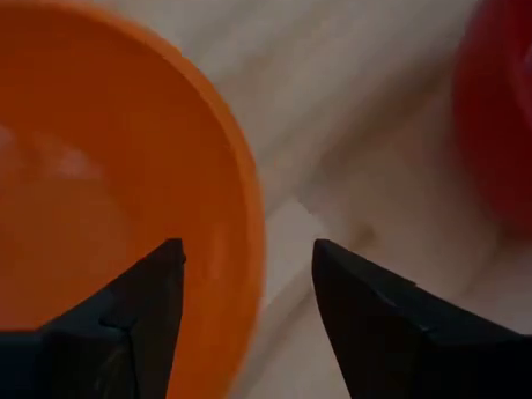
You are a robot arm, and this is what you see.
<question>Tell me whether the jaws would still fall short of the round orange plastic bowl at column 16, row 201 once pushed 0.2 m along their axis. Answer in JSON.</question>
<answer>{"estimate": false}</answer>
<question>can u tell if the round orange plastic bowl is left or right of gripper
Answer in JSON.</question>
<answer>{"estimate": "left"}</answer>
